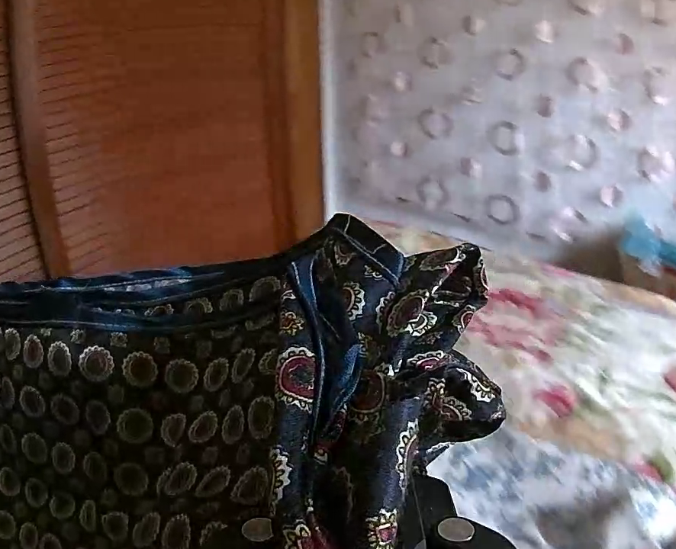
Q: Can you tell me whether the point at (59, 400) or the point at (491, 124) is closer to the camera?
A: It's the point at (59, 400).
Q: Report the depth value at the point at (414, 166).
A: Close to 201 cm.
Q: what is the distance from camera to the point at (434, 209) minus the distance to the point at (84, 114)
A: Around 120 cm deeper.
